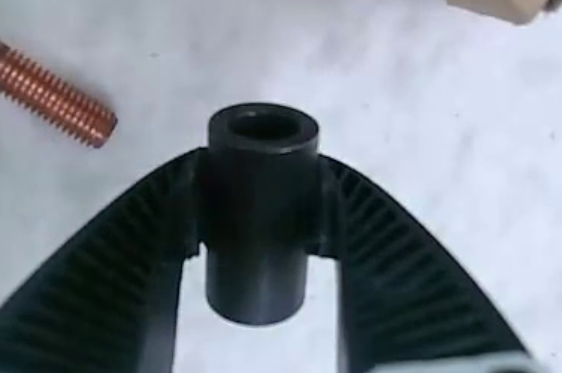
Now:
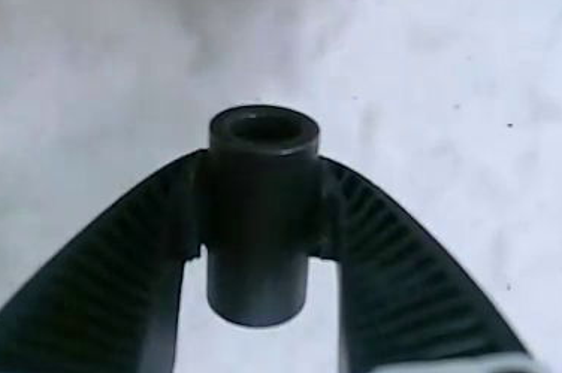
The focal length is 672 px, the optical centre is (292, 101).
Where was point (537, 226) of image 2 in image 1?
out of view
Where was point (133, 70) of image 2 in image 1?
[250, 64]
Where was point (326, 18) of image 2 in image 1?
[442, 37]
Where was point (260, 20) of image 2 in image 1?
[379, 30]
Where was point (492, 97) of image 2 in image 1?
out of view
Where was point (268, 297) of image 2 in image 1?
moved
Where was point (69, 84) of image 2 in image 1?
[187, 69]
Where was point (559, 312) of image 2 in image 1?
out of view
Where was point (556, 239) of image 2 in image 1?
out of view
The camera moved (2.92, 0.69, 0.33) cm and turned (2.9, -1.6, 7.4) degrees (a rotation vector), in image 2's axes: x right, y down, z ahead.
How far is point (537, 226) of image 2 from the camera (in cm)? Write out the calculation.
In image 1: out of view, so can't triangulate
Estimated depth ≈ 16.0 cm
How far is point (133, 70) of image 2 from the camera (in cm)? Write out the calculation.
In image 1: (250, 64)
Lens distortion: small
With the camera's turn undone = (250, 64) rotated by (-2.9, 1.6, -7.4) degrees = (267, 102)
Shift in x = 267 - 133 = 134 px
Pixels from centre = 267 - 292 = -25 px
Depth = (focal length * move right - pixels from centre * move ahead) / shift = (672 * 2.92 - (-25) * 0.33) / 134 = (1962.24 - (-8.25)) / 134 = 1970.49 / 134 = 14.7 cm
